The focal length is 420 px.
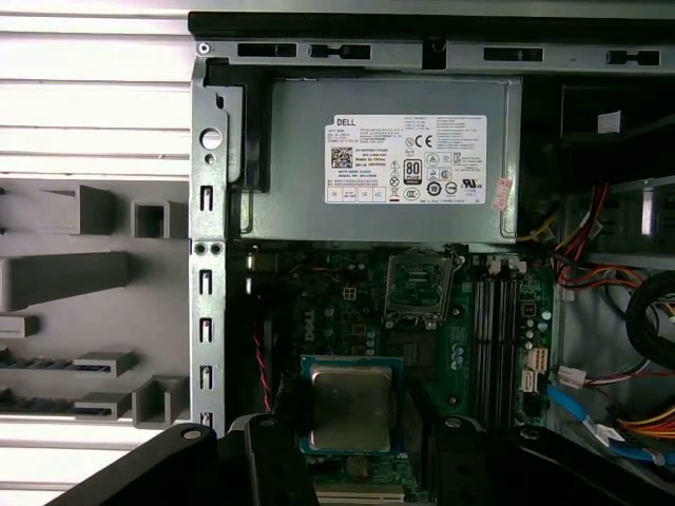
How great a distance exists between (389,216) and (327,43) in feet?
0.276

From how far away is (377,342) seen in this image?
1.139 ft

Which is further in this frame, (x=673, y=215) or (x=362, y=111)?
(x=673, y=215)

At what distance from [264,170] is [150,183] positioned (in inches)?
7.99

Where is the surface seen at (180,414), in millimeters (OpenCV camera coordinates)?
(-131, 131, 353)

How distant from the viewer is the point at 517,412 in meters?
0.350

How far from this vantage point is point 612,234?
34.6 cm

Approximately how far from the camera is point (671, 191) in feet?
1.099

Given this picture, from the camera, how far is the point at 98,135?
1.176 ft

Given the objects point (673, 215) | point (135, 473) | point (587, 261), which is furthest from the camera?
point (673, 215)

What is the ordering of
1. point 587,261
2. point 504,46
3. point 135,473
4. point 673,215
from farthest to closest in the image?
point 673,215, point 587,261, point 504,46, point 135,473

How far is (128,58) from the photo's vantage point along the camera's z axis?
1.162 ft

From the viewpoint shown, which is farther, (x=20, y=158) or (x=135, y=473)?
(x=20, y=158)

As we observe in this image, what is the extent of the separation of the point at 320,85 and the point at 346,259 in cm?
16.9

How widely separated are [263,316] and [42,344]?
0.271 m

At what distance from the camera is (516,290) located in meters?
0.340

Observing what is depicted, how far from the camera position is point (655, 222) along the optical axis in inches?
13.58

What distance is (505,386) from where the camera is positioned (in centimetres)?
34.5

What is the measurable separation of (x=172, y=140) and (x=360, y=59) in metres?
0.226

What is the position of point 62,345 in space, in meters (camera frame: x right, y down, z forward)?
(-0.238, 0.074, 0.362)

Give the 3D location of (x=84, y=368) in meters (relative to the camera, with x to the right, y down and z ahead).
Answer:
(-0.207, 0.089, 0.341)

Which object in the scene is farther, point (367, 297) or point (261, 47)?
point (367, 297)

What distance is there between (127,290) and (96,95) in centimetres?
17.0
